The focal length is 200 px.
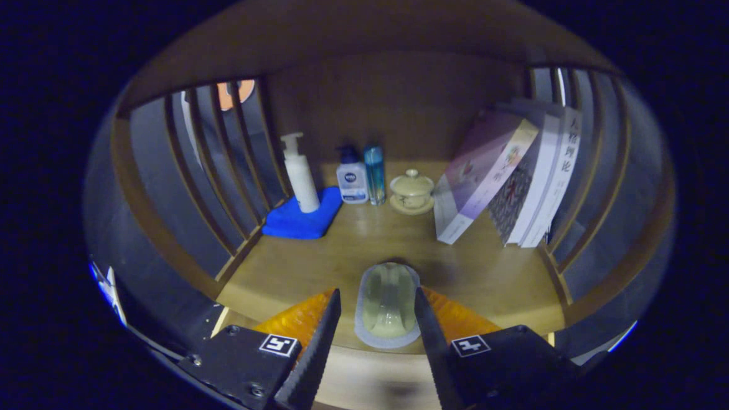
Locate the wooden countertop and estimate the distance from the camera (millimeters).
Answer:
(477, 271), 234 millimeters

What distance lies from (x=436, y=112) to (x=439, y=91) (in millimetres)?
49

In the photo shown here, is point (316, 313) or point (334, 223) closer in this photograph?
point (316, 313)

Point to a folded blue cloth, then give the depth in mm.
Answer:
[303, 220], 367 mm

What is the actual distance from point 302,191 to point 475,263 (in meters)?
0.340

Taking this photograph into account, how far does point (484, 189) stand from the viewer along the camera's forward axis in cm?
22.1

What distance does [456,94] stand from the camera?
0.905ft

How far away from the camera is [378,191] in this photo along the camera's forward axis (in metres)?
0.402

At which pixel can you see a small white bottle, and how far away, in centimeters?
(353,177), 39.3 centimeters

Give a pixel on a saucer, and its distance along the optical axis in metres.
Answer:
(415, 211), 0.363 metres

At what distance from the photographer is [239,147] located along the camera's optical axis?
0.312 m

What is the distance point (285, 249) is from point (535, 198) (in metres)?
0.409

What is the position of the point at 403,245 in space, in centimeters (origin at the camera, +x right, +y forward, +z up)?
(6.1, 30.7, -7.3)

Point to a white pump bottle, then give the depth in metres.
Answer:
[301,175], 0.367 metres

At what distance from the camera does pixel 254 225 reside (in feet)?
1.195

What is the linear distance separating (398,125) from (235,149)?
31.0cm

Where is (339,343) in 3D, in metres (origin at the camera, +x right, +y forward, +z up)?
(-0.033, 0.174, -0.179)

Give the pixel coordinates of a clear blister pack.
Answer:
[387, 305]

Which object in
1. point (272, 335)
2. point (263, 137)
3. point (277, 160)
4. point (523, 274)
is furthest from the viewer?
point (277, 160)

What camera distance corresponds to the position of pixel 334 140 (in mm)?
388

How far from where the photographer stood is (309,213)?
39.6cm

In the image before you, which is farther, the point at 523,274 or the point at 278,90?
the point at 278,90

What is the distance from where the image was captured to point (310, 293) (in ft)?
0.799
